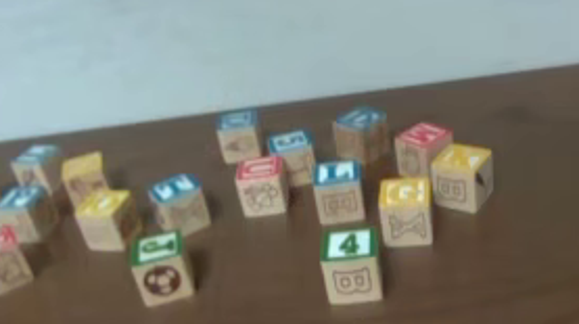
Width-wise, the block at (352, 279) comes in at 1in.
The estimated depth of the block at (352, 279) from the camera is 15in.
